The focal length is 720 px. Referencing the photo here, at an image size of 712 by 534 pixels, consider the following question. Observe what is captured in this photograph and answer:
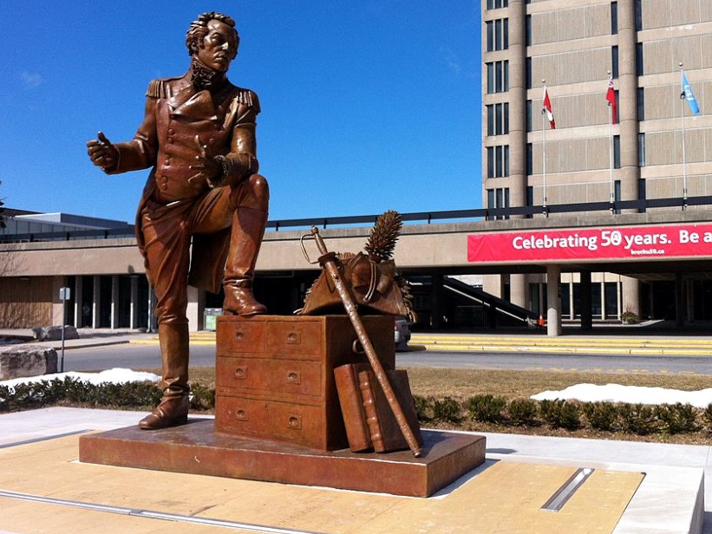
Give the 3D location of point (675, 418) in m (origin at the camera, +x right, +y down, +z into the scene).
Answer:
(3.93, 1.86, 8.95)

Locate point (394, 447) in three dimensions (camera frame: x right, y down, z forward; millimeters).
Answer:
(274, 1304, 5189)

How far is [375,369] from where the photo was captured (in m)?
5.20

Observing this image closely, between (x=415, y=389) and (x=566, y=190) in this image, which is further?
(x=566, y=190)

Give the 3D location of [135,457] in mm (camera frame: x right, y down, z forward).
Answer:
(-1794, 1550, 5804)

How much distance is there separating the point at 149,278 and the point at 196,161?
1185 mm

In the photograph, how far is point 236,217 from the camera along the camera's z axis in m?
6.29

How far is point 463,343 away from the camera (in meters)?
26.2

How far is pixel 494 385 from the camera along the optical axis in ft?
44.2

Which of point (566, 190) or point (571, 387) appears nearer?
point (571, 387)

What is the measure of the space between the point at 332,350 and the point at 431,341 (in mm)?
21912

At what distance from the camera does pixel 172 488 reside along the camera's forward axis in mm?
5132

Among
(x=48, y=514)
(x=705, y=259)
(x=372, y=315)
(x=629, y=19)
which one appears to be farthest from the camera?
(x=629, y=19)

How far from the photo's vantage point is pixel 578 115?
49.2 metres

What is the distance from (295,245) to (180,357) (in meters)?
23.4

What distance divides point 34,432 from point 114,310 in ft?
106

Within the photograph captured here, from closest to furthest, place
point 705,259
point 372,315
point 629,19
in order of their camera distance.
point 372,315 → point 705,259 → point 629,19

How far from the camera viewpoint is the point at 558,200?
4965cm

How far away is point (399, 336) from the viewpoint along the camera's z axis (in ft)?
77.5

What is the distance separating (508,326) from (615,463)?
35.2 m

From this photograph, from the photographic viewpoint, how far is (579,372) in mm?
16773

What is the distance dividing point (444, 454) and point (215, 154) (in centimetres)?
316

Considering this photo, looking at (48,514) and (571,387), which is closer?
(48,514)
